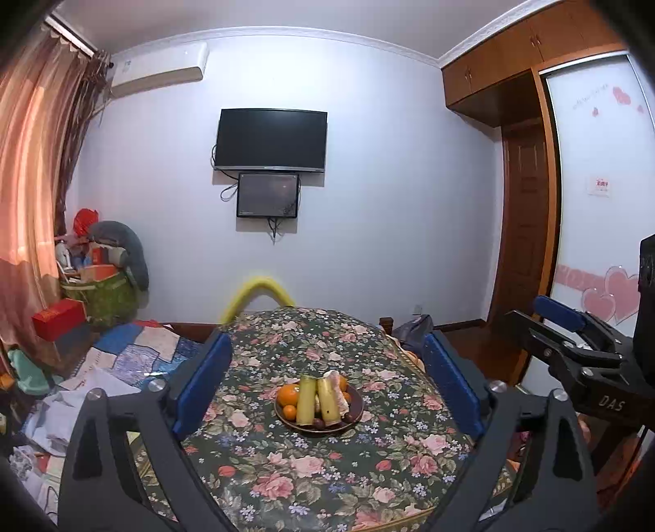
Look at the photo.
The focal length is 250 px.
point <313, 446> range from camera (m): 0.38
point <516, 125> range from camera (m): 1.57
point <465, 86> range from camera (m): 1.41
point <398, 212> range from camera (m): 1.83
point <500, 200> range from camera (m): 1.98
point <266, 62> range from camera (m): 1.40
